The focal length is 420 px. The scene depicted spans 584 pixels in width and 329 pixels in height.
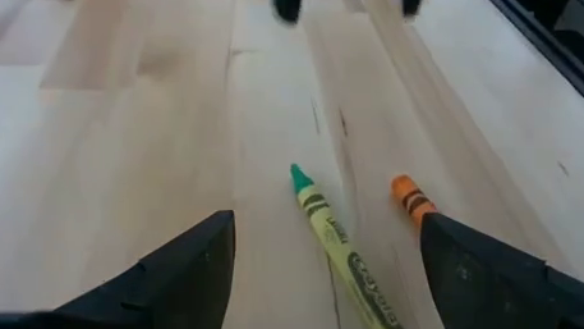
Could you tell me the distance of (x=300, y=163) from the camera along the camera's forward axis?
0.169 m

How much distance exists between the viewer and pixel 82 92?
0.625 ft

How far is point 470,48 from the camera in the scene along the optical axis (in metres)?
0.243

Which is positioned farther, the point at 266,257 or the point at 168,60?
the point at 168,60

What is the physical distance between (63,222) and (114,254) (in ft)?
0.079

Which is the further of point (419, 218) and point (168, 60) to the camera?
point (168, 60)

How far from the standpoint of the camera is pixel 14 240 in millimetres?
136

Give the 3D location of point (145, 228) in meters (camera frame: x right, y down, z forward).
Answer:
(-0.050, 0.022, 0.143)

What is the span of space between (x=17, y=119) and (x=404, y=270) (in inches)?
6.63

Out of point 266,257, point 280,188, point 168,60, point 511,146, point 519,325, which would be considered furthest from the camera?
point 168,60

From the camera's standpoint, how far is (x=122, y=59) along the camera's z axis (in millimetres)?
212

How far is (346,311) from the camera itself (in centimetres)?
12.5

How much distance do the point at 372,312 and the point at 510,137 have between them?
117 millimetres

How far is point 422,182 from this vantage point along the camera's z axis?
0.166 meters

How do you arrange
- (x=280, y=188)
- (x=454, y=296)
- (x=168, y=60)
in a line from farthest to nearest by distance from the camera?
(x=168, y=60) → (x=280, y=188) → (x=454, y=296)

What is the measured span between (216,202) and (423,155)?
0.089 meters

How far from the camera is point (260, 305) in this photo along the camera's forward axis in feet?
0.414

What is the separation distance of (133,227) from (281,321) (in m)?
0.061

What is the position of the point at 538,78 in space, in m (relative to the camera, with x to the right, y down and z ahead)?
(0.136, -0.047, 0.226)

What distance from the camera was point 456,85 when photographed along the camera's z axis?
0.215 metres

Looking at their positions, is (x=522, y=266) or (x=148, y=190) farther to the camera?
(x=148, y=190)

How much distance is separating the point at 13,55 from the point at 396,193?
0.200 metres

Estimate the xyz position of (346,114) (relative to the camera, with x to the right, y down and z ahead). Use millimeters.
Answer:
(26, -23, 192)
